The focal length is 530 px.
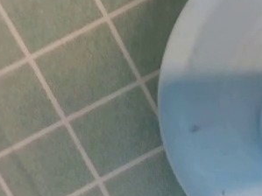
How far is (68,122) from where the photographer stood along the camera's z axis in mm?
299

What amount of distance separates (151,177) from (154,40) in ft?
0.252

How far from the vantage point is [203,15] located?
280mm

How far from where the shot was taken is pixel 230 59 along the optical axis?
0.288 m

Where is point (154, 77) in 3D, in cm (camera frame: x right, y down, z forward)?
(1.3, -1.1, 29.3)

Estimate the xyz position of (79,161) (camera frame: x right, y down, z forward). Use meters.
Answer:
(-0.028, 0.035, 0.302)

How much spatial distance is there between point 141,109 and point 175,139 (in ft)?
0.083

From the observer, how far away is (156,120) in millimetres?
297

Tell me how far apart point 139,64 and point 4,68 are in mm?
72

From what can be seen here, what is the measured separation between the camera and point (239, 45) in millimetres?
286

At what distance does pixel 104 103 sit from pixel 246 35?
0.284ft

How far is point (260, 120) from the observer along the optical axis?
0.290 metres

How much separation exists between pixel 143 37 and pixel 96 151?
0.068 m

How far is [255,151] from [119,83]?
8.4cm

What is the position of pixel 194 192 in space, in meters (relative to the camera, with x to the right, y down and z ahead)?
(0.035, 0.052, 0.294)

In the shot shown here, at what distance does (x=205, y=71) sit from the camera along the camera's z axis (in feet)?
0.947

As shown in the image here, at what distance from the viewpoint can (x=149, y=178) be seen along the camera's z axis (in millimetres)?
302

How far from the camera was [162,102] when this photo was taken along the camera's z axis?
0.288 meters
